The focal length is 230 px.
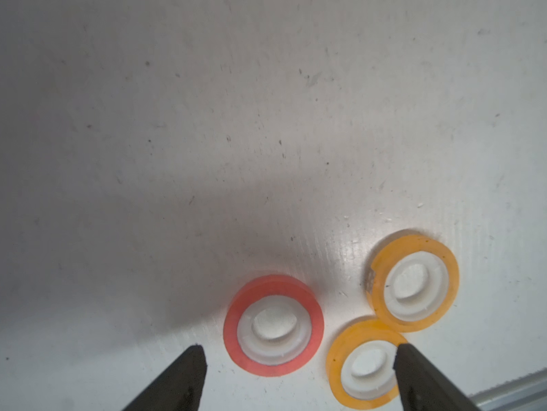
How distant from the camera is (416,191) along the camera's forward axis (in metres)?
0.12

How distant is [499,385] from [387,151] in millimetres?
183

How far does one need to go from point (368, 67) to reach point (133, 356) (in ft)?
0.60

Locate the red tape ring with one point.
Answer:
(273, 326)

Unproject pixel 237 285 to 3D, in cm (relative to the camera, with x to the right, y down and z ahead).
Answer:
(-1.9, 4.1, 12.3)

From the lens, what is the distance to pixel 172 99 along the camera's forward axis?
10.7 cm

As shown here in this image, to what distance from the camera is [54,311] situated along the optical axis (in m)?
0.12

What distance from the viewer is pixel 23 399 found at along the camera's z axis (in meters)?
0.12

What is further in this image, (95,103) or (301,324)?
(301,324)

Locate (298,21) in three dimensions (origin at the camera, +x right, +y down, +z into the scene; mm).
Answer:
(12, -76, 107)

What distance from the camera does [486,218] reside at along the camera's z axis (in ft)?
0.41

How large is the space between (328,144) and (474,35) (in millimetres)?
89

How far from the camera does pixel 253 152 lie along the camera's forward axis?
113 mm

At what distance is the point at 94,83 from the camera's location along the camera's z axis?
0.10 metres

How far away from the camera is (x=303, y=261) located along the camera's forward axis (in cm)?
12.3

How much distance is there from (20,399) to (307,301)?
157mm
